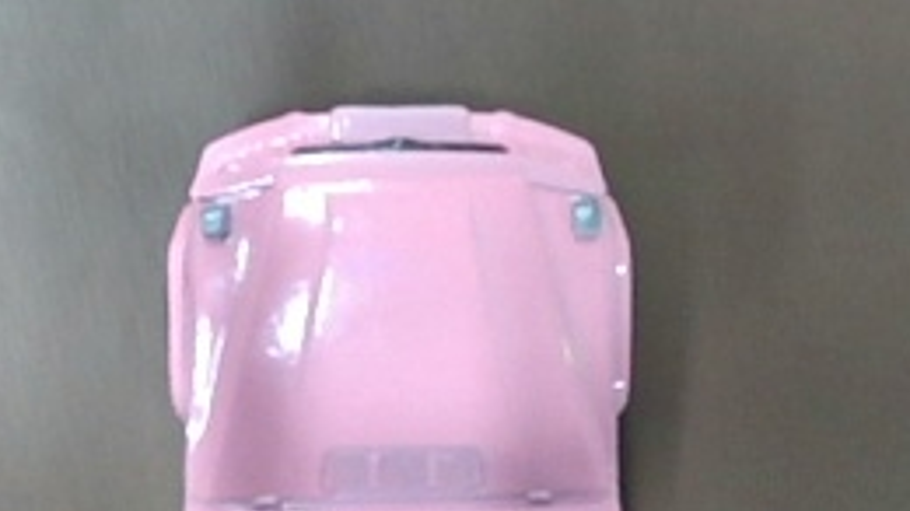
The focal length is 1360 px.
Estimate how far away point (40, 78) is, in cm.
16.5
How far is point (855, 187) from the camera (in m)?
0.177
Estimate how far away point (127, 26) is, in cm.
16.6
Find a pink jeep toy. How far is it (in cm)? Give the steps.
Location: (400, 278)
Edge pixels: (172, 395), (627, 378)
Size in the image = √((627 - 172)² + (395 - 378)²) = 455 px
Physical size ≈ 4.9 cm
Distance = focal length · physical size / size in the image = 1360 · 4.9 / 455 = 14.6 cm
